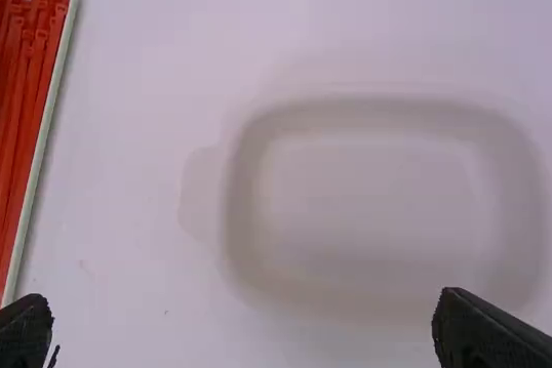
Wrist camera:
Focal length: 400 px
the shallow white dish at <375, 204> L/R = Right
the shallow white dish at <375, 204> distance from viewpoint = 27.3cm
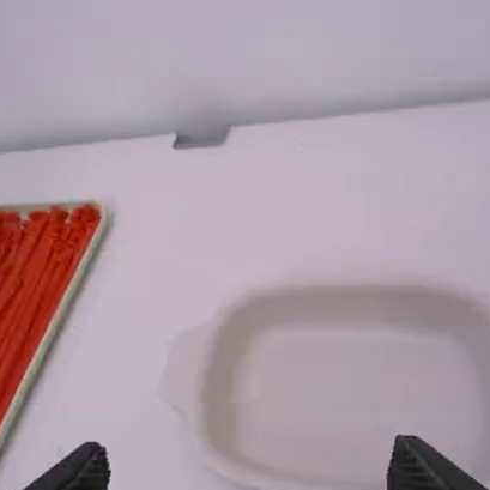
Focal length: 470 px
the white dish at <366, 389> L/R = Right
the white dish at <366, 389> distance from viewpoint = 31.6cm
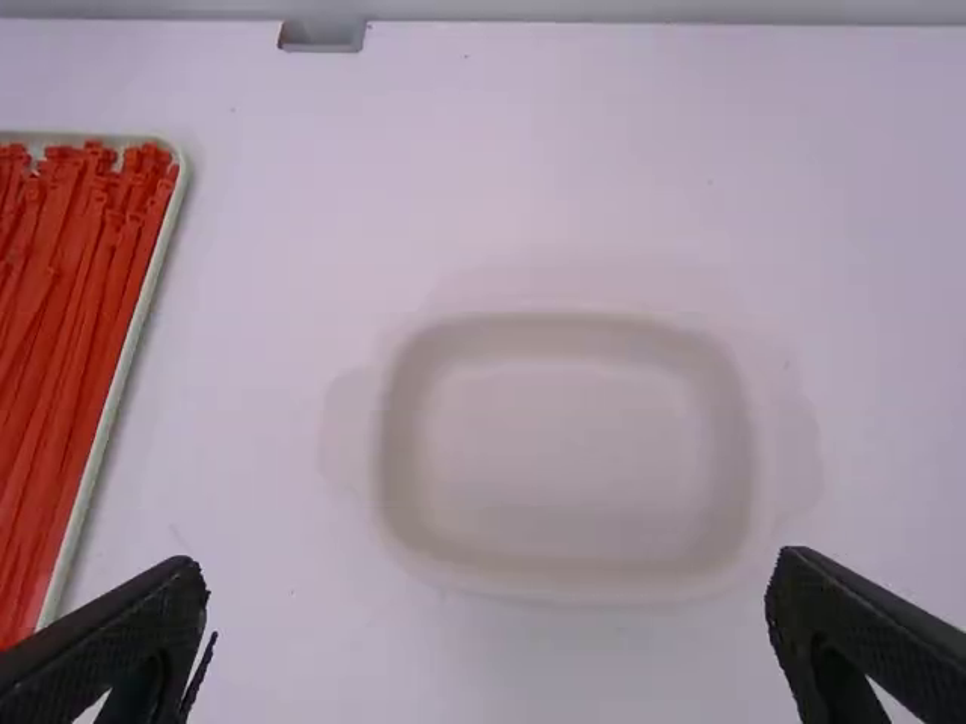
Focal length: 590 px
the dish at <575, 454> L/R = Right
the dish at <575, 454> distance from viewpoint = 32.3cm
